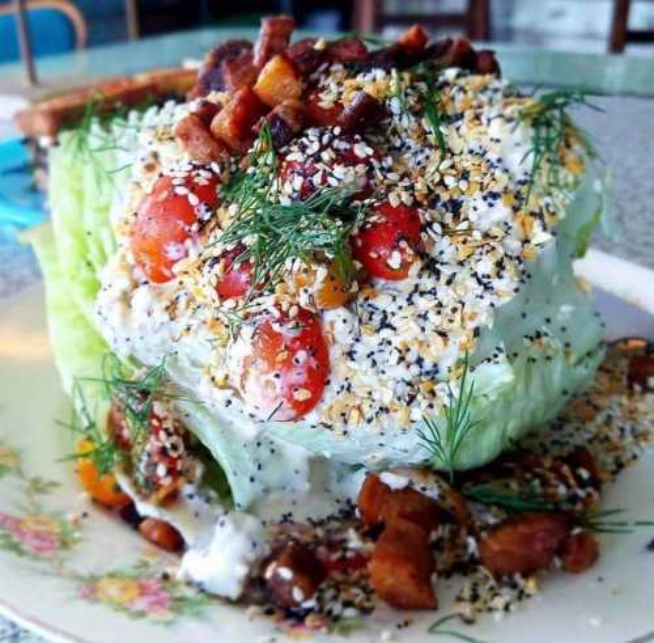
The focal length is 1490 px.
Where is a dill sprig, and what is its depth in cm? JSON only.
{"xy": [287, 221], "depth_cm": 35.1}
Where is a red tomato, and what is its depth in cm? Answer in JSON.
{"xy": [287, 366], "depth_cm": 34.4}
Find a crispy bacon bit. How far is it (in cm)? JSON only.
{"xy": [403, 567], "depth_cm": 32.9}
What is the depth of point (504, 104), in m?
0.385
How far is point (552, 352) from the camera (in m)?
0.380
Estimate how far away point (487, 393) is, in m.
0.356
